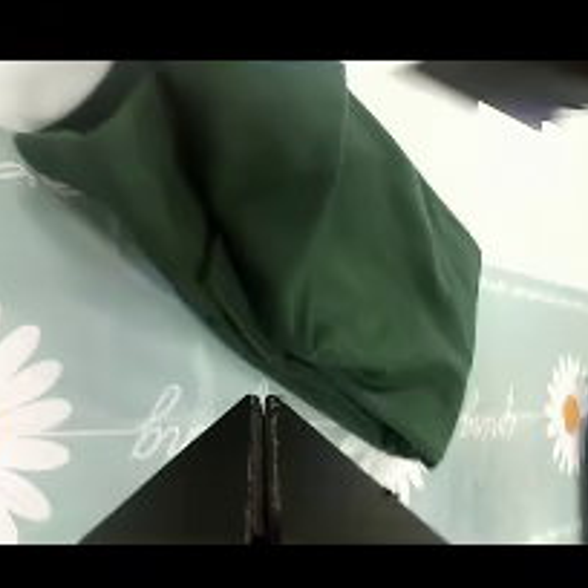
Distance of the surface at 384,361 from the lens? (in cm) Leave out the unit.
46.3
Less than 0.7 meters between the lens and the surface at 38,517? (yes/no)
Yes.
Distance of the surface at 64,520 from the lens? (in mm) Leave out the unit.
303
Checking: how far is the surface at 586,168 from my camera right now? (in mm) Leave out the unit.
774
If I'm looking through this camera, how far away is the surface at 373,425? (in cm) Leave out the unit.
46.5
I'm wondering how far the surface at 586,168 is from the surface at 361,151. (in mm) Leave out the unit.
406
